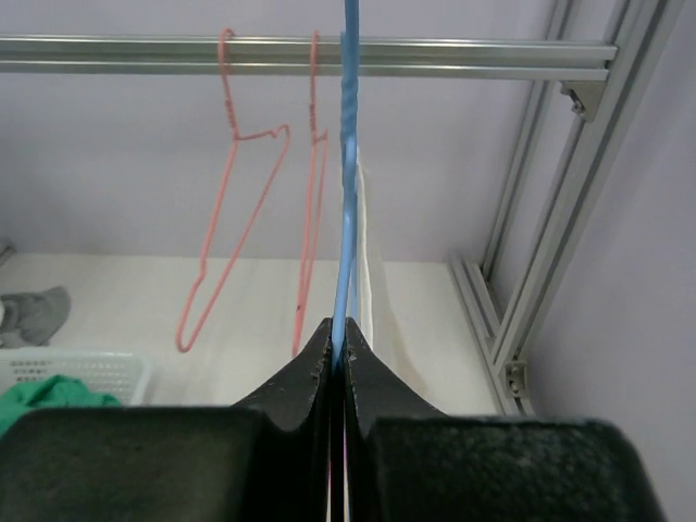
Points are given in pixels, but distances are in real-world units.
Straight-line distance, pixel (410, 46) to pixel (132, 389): 590 millimeters.
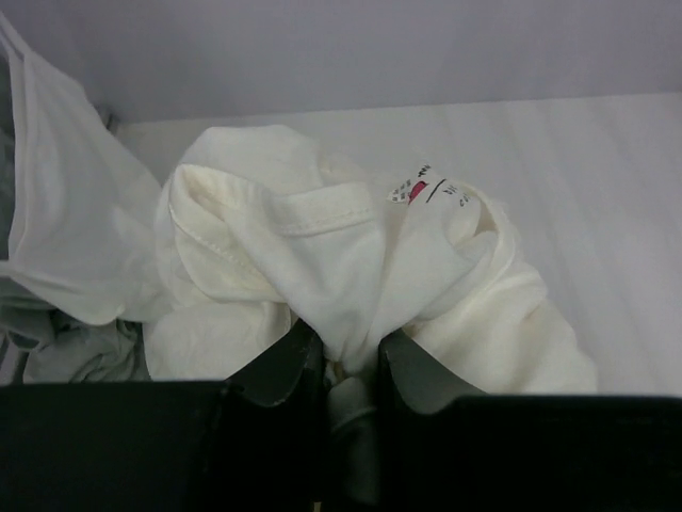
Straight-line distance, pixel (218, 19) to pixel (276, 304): 530 millimeters.
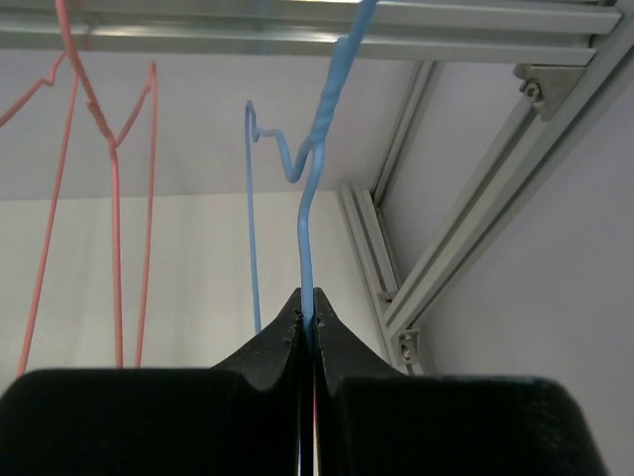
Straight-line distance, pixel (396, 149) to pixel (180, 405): 720 millimeters.
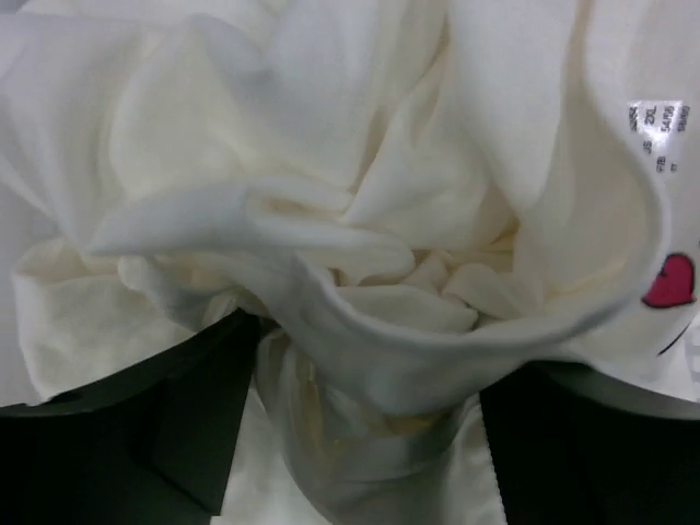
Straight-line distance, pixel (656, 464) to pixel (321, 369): 68 millimeters.
